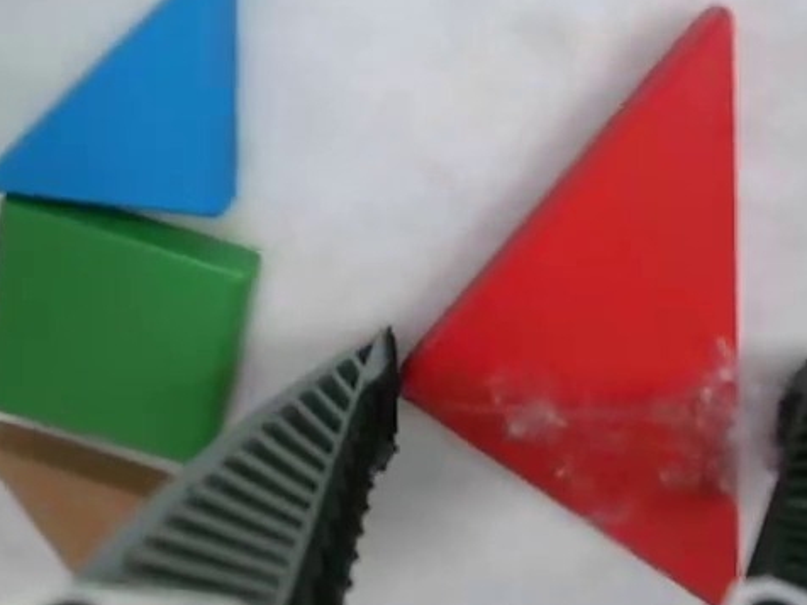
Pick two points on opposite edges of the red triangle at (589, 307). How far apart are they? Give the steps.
Actual span ≈ 4.0 cm
Edges: (451, 308), (734, 306)
Apparent span = √((734 - 451)² + (308 - 306)²) = 283 px
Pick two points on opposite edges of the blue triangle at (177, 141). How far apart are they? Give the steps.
Actual span ≈ 2.3 cm
Edges: (99, 61), (232, 198)
Apparent span = √((232 - 99)² + (198 - 61)²) = 191 px
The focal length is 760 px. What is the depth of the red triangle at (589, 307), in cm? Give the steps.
Distance from the camera = focal length × actual span / apparent span = 760 × 4.0 / 283 = 10.7 cm
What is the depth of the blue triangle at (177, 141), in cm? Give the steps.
Distance from the camera = focal length × actual span / apparent span = 760 × 2.3 / 191 = 9.2 cm
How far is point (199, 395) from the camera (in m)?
0.112
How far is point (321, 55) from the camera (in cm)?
10.4
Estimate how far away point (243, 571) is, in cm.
8.1
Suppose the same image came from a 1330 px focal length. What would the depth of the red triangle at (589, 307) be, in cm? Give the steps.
Distance from the camera = focal length × actual span / apparent span = 1330 × 4.0 / 283 = 18.8 cm
